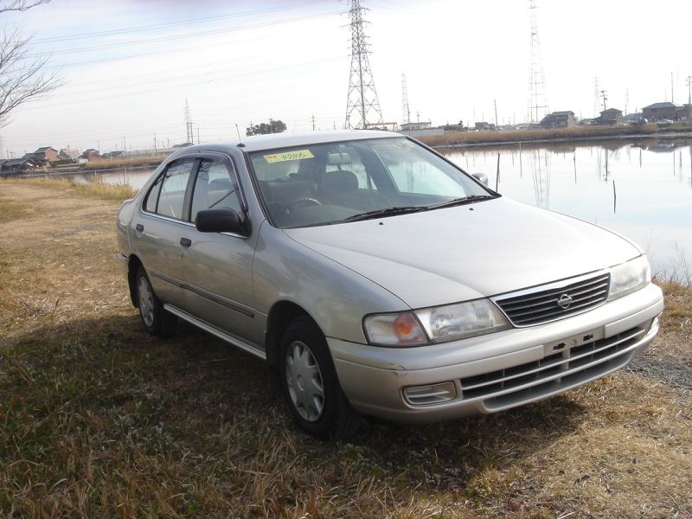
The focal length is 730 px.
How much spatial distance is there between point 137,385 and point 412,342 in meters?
2.42

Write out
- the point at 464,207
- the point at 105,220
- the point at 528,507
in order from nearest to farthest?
the point at 528,507 → the point at 464,207 → the point at 105,220

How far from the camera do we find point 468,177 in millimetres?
5180

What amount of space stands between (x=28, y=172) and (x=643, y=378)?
224 ft

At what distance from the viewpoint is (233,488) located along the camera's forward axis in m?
3.32

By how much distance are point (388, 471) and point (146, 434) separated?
1420mm

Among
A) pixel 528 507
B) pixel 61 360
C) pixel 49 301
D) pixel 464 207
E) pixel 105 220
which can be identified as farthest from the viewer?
pixel 105 220

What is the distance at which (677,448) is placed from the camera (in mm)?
3514

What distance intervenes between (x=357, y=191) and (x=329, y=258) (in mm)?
1021

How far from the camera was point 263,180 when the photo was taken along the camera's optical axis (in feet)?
15.0

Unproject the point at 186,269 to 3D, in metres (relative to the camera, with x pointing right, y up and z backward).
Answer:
(-1.11, -0.07, -5.09)

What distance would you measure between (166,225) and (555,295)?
314 centimetres

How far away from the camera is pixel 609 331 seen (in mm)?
3559

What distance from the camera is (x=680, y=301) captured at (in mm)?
6270

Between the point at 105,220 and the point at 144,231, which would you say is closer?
the point at 144,231

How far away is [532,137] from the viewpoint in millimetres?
65000

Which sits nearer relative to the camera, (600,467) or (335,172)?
(600,467)

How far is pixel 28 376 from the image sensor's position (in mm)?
5035

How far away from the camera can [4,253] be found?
11633 mm

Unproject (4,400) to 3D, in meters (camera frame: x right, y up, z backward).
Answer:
(-2.18, -0.90, -4.65)

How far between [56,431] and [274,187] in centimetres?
188

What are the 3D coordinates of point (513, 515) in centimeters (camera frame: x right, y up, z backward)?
(69, -105, -299)

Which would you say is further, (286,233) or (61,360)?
(61,360)
